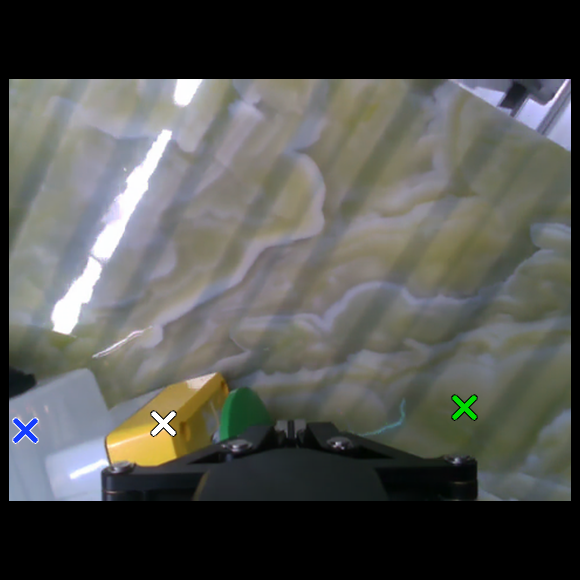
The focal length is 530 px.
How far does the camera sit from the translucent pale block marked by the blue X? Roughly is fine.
Approximately 0.25m.

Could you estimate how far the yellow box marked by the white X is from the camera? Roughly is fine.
0.22m.

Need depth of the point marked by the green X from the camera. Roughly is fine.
Close to 0.27m.

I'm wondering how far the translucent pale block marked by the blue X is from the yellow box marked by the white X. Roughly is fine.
That's roughly 0.08m.

